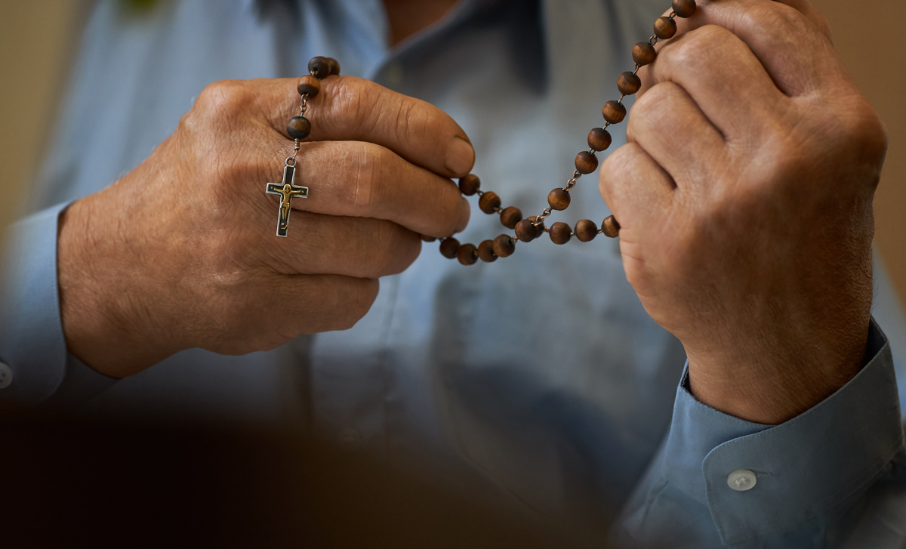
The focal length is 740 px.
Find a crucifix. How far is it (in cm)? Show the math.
Pixel: (286, 195)
Edges: (281, 235), (289, 159)
Apparent size = √((289 − 281)² + (235 − 159)²) = 76 px
Real size ≈ 2.6 cm
Distance = focal length × real size ÷ apparent size = 740 × 2.6 ÷ 76 = 25.3 cm
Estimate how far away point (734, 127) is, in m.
0.211
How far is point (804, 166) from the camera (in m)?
0.205
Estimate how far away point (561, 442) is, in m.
0.360
